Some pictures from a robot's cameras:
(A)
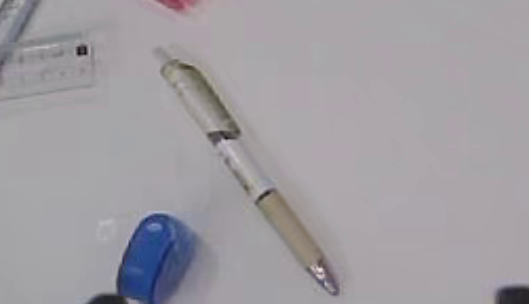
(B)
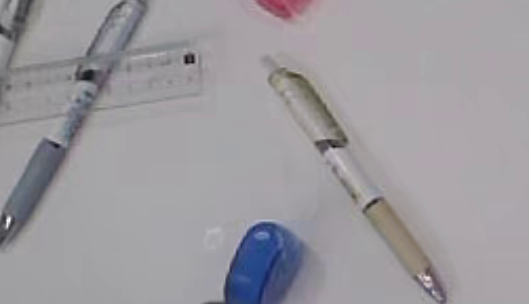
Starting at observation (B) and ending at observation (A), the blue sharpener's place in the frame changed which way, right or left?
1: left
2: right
1
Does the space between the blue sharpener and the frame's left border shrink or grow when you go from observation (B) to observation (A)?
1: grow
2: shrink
2
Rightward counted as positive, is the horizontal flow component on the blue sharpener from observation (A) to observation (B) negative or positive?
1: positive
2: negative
1
